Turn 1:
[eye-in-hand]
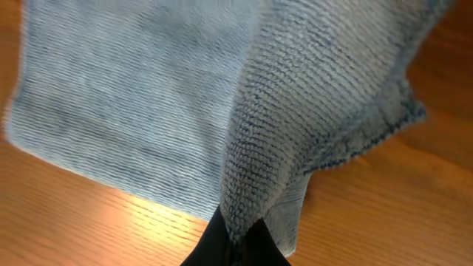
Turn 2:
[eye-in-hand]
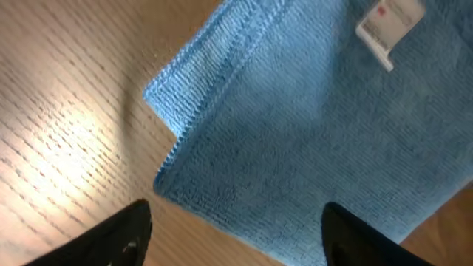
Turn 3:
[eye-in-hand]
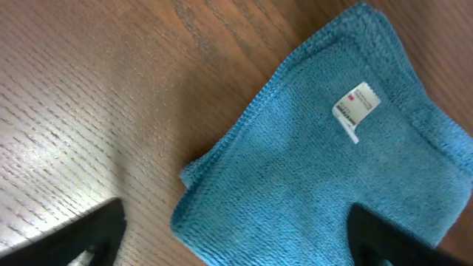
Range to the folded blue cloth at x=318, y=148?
roughly 5.8 inches
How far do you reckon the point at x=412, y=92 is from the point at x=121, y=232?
roughly 7.4 inches
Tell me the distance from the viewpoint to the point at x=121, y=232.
roughly 3.6 inches
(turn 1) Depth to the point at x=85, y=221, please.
roughly 7.1 inches
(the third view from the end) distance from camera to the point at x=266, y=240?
roughly 2.5 inches
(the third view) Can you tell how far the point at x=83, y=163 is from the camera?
roughly 5.3 inches
